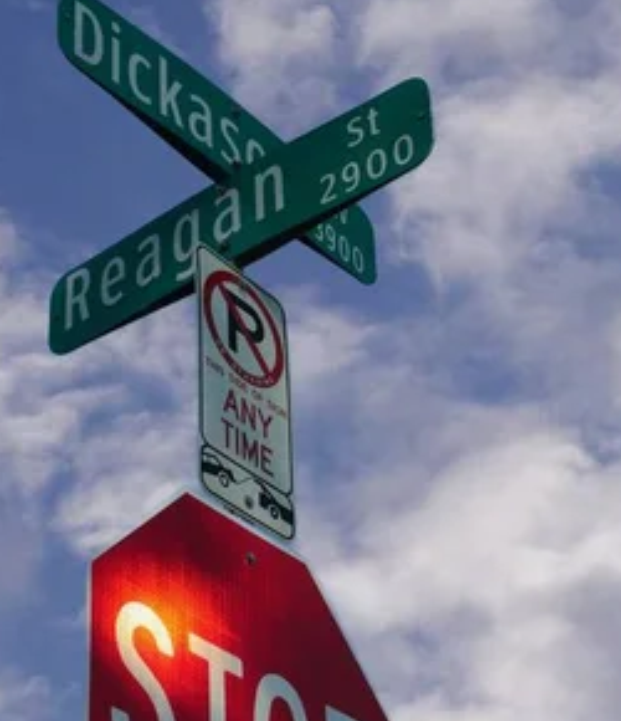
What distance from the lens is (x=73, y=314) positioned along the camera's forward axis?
6.64 metres

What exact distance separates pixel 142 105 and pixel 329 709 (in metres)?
2.16

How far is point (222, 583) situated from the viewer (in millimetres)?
5080

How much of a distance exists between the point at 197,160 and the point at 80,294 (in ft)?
1.97

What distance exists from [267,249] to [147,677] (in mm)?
1992

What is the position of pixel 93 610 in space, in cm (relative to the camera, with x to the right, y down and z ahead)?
(-50, 58, 461)

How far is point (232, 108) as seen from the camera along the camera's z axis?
673 centimetres

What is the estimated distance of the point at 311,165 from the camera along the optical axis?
6.21 metres

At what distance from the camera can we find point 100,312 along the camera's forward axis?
21.4 feet

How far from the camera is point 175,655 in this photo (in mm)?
4776

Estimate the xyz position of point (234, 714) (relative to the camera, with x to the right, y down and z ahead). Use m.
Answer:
(-0.18, 0.86, 4.85)

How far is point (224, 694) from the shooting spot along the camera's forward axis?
15.9 ft

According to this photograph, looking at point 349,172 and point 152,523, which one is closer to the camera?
point 152,523

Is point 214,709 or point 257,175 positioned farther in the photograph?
point 257,175

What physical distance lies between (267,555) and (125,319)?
4.54 feet

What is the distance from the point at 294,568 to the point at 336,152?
1448 millimetres

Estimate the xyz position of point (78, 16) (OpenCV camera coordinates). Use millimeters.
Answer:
(-735, -1088, 6277)

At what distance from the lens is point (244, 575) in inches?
204

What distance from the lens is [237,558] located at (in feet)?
17.0

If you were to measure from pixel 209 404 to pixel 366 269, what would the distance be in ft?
6.76
